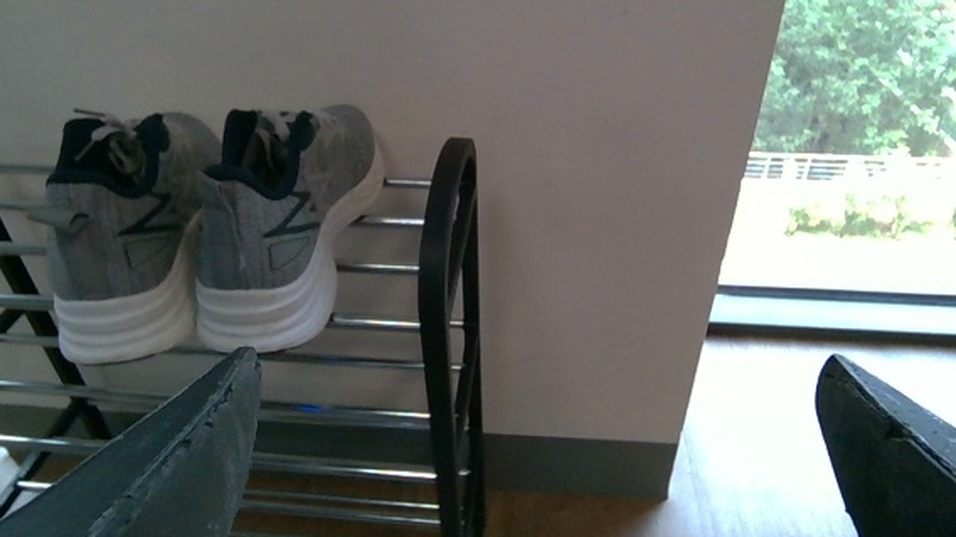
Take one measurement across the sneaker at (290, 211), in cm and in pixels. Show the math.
Actual span: about 14.0 cm
Opposite edges: (286, 346), (294, 114)
Apparent span = sqrt((294 - 286)^2 + (346 - 114)^2) = 232 px
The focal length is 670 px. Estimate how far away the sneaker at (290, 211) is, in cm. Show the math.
Depth = focal length * actual span / apparent span = 670 * 14.0 / 232 = 40.4 cm
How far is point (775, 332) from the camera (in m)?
1.191
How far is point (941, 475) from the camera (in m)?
0.074
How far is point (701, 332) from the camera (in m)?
0.690
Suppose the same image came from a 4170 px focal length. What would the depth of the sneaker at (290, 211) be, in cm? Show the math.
Depth = focal length * actual span / apparent span = 4170 * 14.0 / 232 = 251.6 cm
